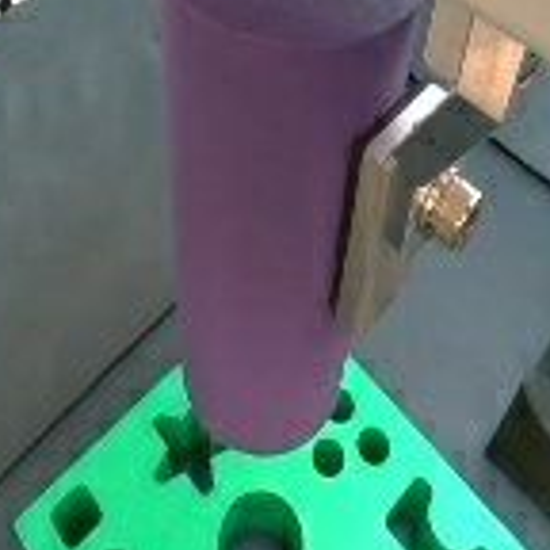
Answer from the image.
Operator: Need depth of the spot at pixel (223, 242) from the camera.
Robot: It's roughly 4.9 in from the lens.
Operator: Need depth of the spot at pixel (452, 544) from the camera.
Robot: It's roughly 14.7 in from the lens.
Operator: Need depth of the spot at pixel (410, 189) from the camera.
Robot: It's roughly 4.4 in from the lens.
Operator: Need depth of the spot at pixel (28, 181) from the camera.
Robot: It's roughly 16.9 in from the lens.
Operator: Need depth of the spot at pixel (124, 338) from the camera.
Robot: It's roughly 18.7 in from the lens.
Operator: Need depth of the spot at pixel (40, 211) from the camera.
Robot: It's roughly 17.1 in from the lens.
